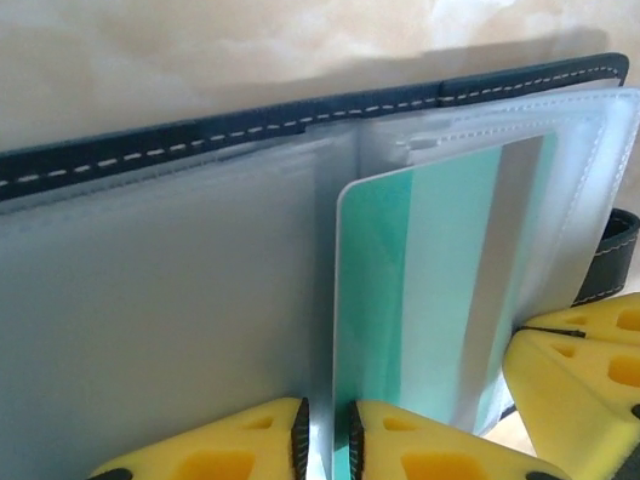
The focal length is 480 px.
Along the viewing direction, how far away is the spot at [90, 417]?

6.9 cm.

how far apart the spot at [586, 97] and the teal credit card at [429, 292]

4.8 cm.

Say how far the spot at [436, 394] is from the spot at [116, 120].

8.8 cm.

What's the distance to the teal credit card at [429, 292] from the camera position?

9.2 cm.

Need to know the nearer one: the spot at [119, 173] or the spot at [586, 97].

The spot at [119, 173].

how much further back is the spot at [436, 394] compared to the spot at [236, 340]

3.1 cm.

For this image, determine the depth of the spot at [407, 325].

9.2 cm.

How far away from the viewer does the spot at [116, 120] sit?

6.3 cm.

